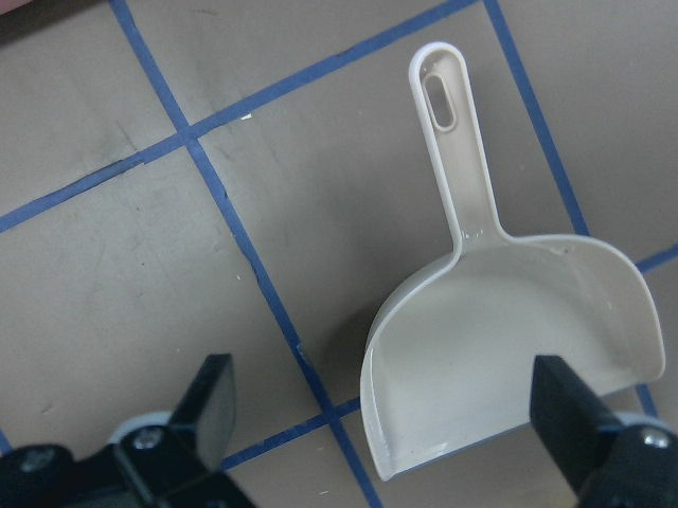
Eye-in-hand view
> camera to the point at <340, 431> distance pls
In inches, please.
~15.1 in.
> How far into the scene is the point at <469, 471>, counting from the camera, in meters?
~0.388 m.
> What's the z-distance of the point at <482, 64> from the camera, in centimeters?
~36.2 cm.
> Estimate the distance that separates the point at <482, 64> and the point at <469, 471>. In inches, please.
~12.4 in.
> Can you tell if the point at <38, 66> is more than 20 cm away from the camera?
Yes.
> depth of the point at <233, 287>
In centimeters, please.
~37.0 cm.
